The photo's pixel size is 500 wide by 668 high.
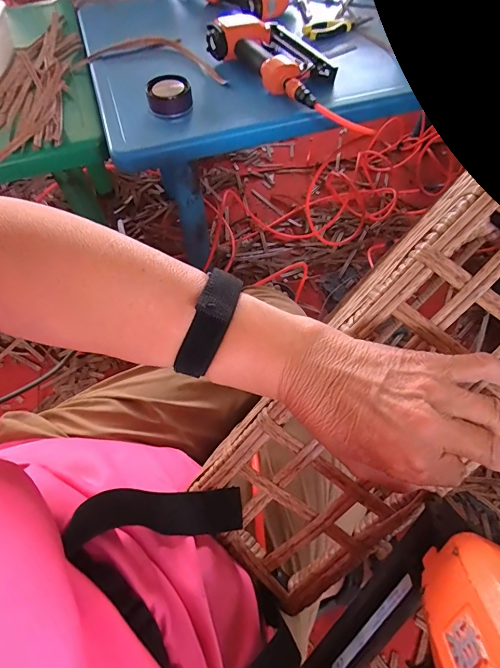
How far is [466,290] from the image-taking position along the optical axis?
0.781 ft

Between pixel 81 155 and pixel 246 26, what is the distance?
39.4cm

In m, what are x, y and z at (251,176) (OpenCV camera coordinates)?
(0.006, -0.538, 1.249)

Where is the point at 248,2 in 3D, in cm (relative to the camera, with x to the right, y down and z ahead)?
(-0.3, -67.0, 74.0)

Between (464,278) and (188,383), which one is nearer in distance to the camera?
(464,278)

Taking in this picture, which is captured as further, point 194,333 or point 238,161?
point 238,161

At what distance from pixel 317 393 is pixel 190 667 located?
0.575 ft

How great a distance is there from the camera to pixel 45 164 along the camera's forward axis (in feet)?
2.02

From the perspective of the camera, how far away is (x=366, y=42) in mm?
751

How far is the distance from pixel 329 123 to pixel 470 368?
0.59m

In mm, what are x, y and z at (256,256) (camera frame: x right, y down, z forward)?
(19, -227, 1068)

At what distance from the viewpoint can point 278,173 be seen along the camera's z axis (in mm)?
1273

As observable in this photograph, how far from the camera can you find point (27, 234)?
0.663 ft

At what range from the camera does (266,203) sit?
1202 mm

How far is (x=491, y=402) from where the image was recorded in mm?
210

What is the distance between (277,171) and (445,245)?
3.813 ft

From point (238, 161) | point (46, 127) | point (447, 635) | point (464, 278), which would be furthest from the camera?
point (238, 161)

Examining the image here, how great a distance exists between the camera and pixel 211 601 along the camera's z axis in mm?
258

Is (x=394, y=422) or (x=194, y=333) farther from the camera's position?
(x=194, y=333)

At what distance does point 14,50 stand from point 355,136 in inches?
39.51

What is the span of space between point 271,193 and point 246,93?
56.2cm

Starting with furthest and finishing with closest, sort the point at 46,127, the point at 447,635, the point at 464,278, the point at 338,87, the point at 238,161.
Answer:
the point at 238,161 → the point at 338,87 → the point at 46,127 → the point at 464,278 → the point at 447,635

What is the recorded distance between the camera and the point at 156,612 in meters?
0.21
